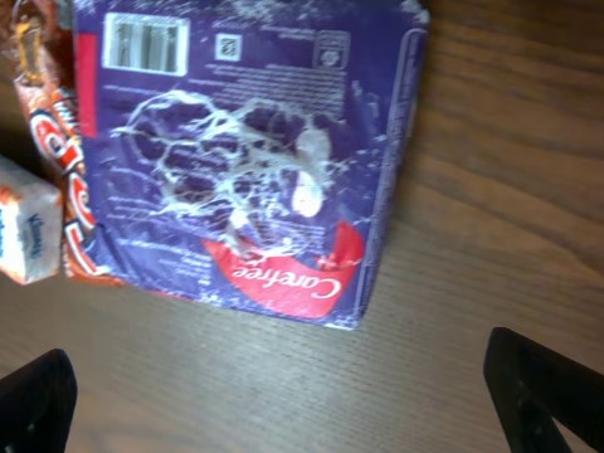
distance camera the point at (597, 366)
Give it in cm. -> 20.8 cm
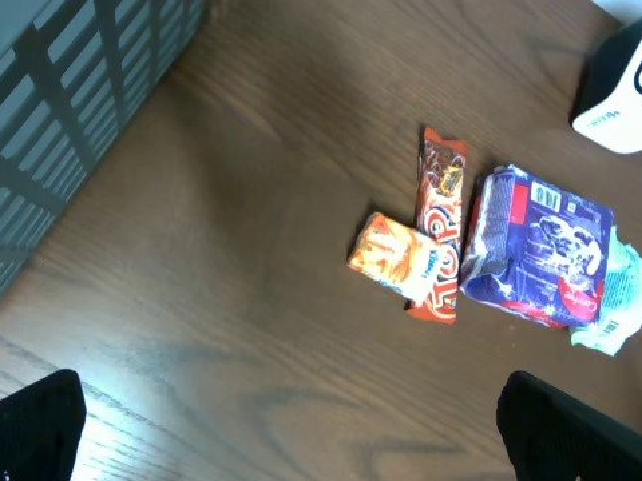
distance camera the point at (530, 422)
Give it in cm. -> 8.6 cm
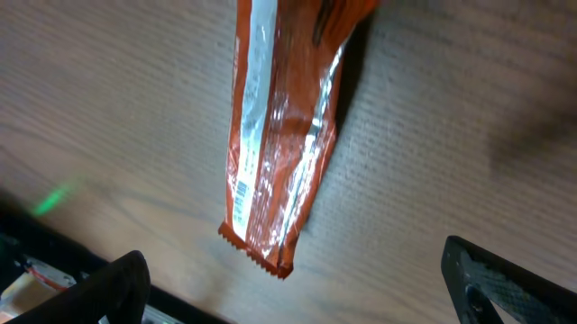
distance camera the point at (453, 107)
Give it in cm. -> 9.7 cm
